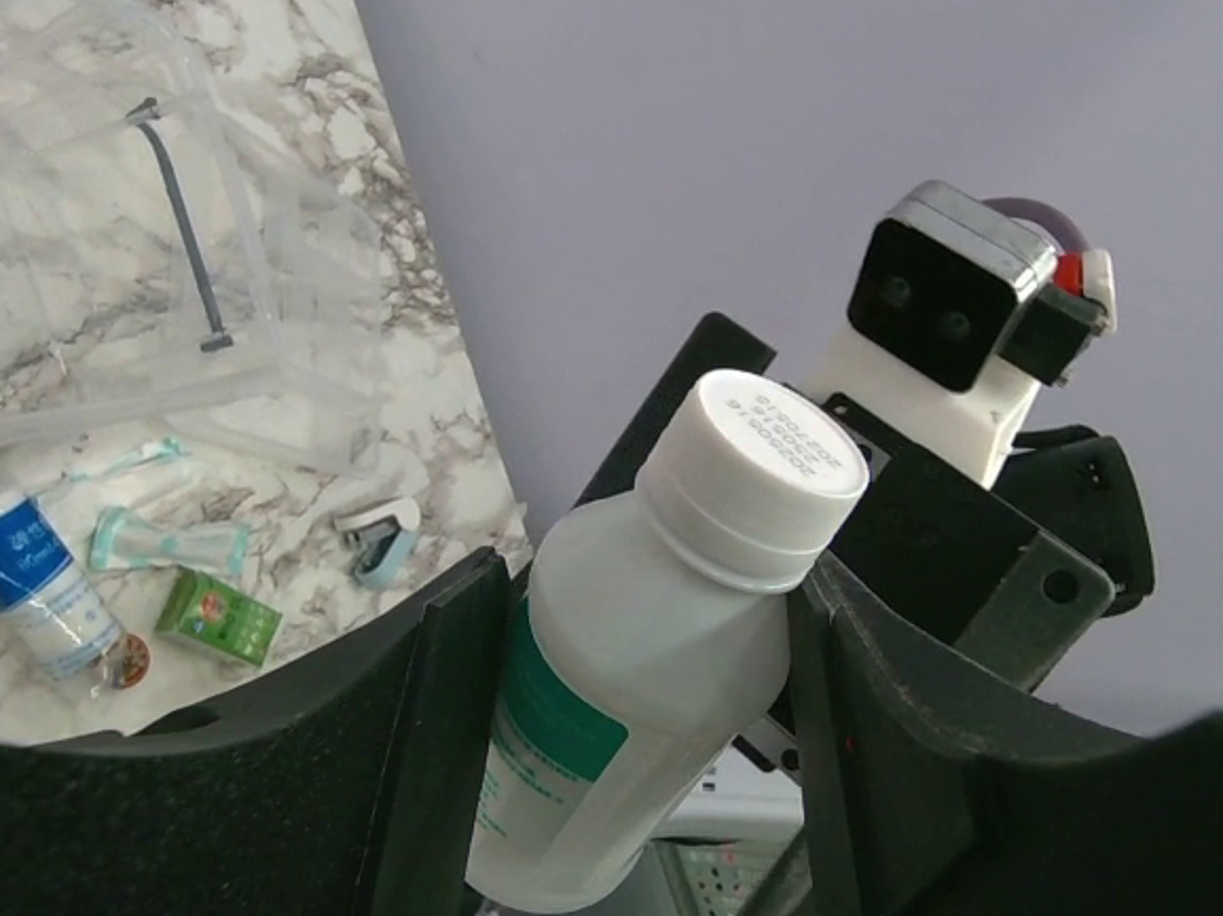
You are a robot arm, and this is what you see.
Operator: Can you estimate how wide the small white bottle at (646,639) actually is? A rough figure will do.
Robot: 4 centimeters
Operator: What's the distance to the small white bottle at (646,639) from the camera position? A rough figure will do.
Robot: 12 centimeters
